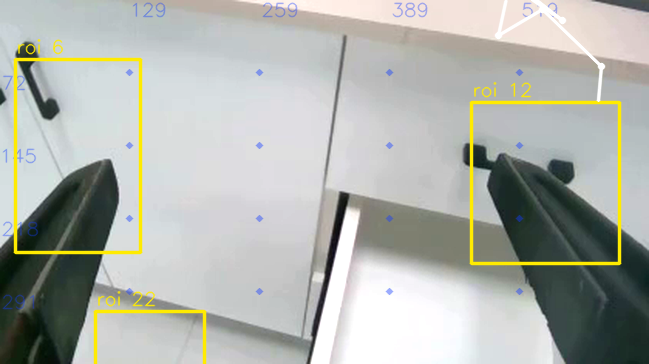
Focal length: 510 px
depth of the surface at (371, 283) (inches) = 30.1
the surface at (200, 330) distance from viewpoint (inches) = 42.0
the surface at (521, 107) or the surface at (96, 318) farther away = surface at (96, 318)
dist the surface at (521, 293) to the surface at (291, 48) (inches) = 20.7
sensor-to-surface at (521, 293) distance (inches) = 30.9
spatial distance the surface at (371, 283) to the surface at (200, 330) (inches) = 19.1
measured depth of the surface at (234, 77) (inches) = 21.1
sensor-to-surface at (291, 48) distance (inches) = 19.5
